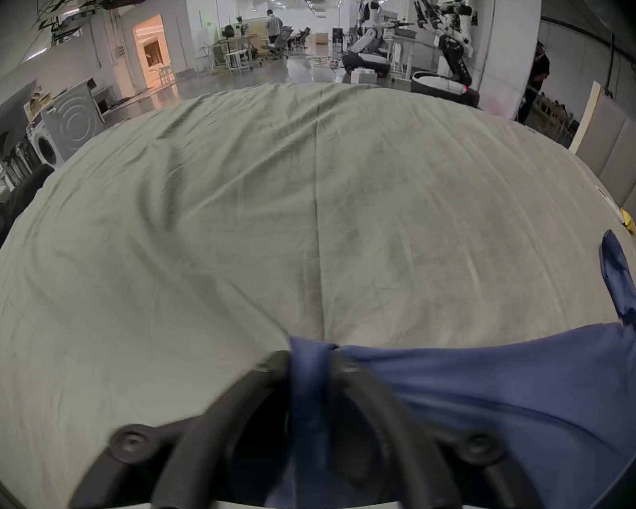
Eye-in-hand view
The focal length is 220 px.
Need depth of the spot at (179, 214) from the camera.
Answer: 0.168 m
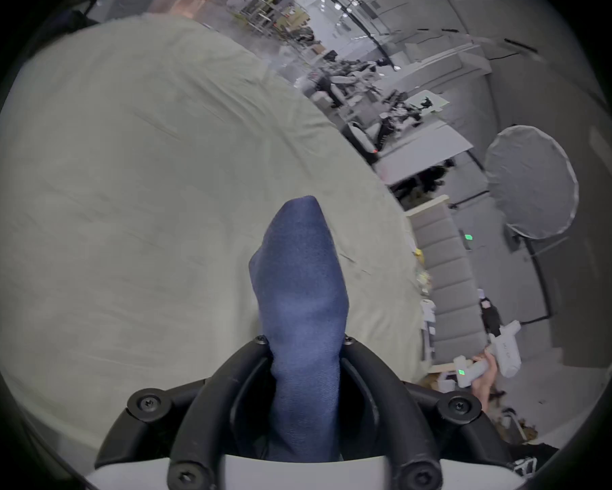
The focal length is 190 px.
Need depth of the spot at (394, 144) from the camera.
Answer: 3.243 m
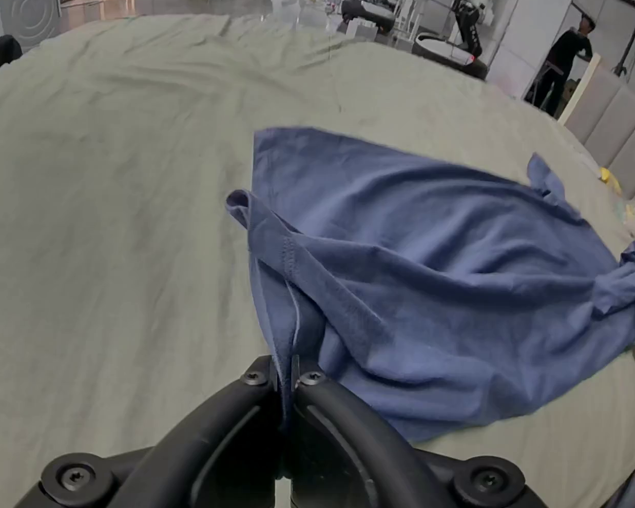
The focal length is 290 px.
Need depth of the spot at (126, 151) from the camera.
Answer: 0.254 m
